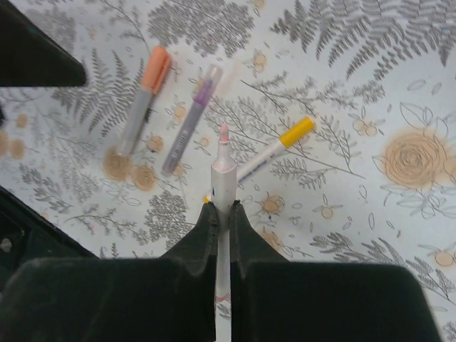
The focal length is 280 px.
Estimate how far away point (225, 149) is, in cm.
12.8
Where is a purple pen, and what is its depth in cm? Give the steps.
Position in the image: (212, 76)
Edges: (164, 174), (217, 67)
Size in pixels = √((217 − 164)² + (174 − 67)²) = 119 px
Actual size ≈ 11.8 cm
Distance = focal length × actual size ÷ size in pixels = 280 × 11.8 ÷ 119 = 27.8 cm
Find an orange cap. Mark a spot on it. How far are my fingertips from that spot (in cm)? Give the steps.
Where the fingertips would meet: at (225, 210), depth ≈ 14.9 cm
Orange cap: at (159, 62), depth ≈ 27.5 cm
Ahead = object depth − fingertip depth = 27.5 − 14.9 = 12.6 cm
Right of the fingertips ≈ -6.7 cm
Down from the fingertips ≈ -12.9 cm
Straight-line distance = √(ahead² + right² + down²) = √(12.6² + (-6.7)² + (-12.9)²) = 19.2 cm
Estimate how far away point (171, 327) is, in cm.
3.5
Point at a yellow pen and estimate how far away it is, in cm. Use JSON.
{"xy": [304, 126], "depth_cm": 23.5}
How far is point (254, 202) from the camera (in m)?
0.26
